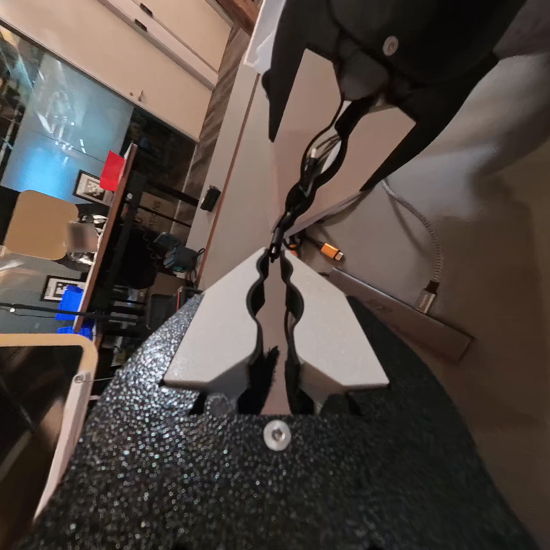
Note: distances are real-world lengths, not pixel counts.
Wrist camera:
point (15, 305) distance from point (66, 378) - 51 in
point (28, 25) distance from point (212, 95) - 84 in
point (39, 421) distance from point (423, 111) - 21 in
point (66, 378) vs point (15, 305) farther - Point (15, 305)
